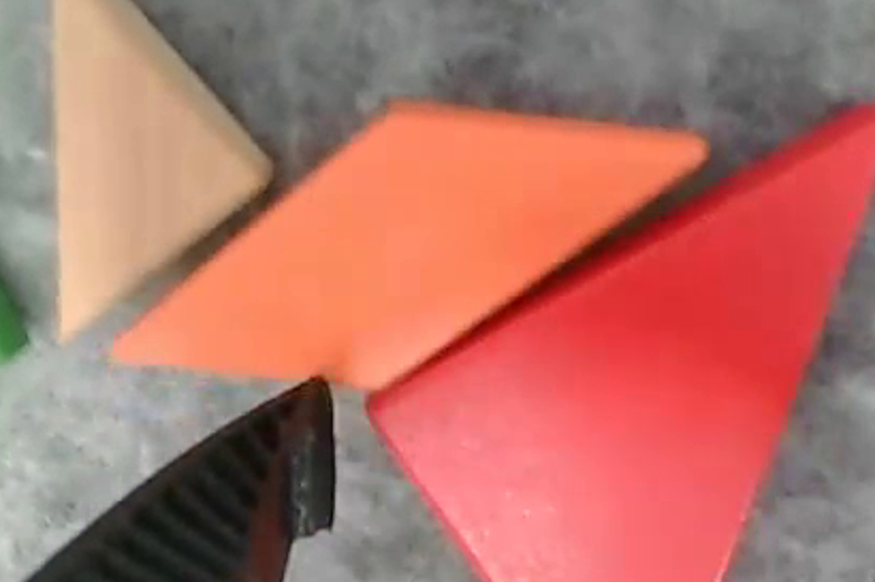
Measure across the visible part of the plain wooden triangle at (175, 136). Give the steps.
Physical size ≈ 2.5 cm
Edges: (55, 138), (249, 135)
Size in pixels = √((249 − 55)² + (138 − 135)²) = 194 px
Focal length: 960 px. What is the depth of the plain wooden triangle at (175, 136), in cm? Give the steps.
Depth = focal length × physical size ÷ size in pixels = 960 × 2.5 ÷ 194 = 12.4 cm
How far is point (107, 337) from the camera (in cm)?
13.7
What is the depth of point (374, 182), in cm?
12.0
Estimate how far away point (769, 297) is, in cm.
11.9
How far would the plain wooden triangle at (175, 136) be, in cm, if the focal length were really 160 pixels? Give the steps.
Depth = focal length × physical size ÷ size in pixels = 160 × 2.5 ÷ 194 = 2.1 cm
